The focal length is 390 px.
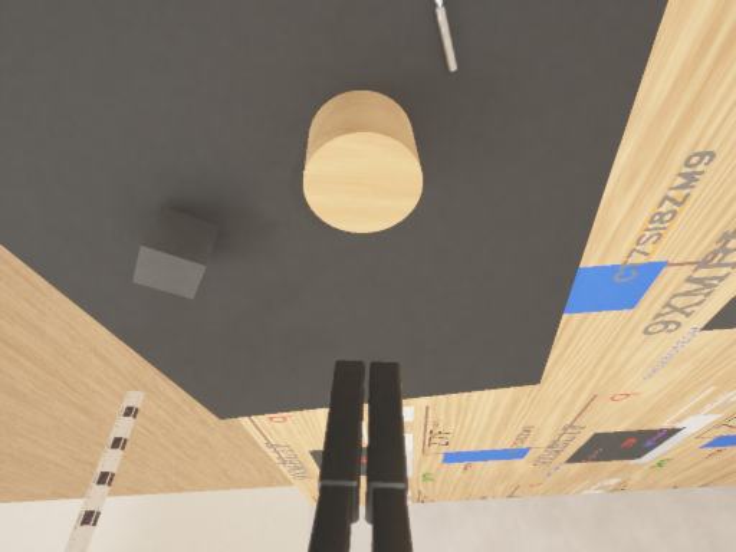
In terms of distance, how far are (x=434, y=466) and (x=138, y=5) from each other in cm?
63.0

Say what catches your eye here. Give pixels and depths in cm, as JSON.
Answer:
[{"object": "cylinder", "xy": [361, 163], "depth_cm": 15.1}]

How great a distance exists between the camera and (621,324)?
0.31 m

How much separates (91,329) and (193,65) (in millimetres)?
2191

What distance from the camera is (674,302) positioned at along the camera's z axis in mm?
294

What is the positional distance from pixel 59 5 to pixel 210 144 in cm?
6.7

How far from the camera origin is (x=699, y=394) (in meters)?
0.42

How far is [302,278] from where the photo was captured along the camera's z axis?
0.837 feet

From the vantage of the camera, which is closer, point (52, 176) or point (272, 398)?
point (52, 176)

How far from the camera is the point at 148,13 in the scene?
0.14 m

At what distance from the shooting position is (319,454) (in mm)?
535

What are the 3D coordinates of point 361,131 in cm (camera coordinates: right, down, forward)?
(-0.2, -5.3, 14.2)

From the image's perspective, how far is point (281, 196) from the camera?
0.20 m

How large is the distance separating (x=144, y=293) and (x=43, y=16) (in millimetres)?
164

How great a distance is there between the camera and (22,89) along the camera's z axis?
0.16 meters

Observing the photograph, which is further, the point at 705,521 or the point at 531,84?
the point at 705,521

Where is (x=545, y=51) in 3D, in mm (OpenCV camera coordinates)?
(72, -91, 157)

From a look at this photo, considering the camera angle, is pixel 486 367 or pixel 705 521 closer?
pixel 486 367
